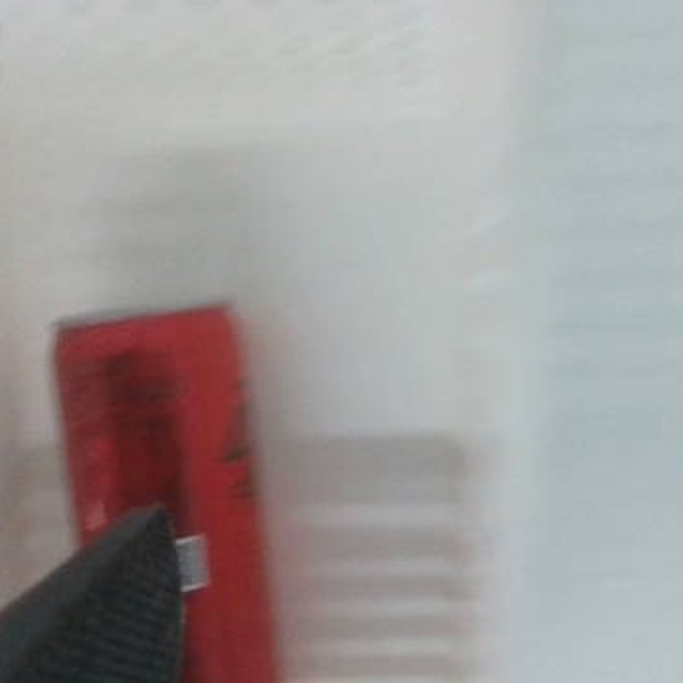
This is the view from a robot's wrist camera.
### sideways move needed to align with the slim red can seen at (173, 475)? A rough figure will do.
Probably 3 inches left.

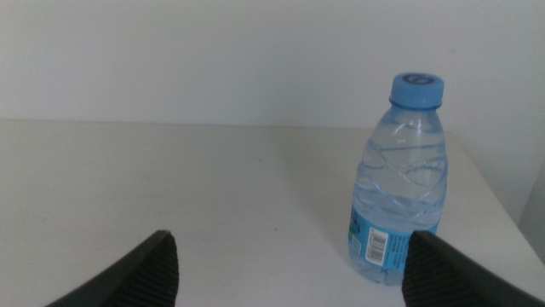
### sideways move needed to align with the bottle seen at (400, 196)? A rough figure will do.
Probably 3 inches right.

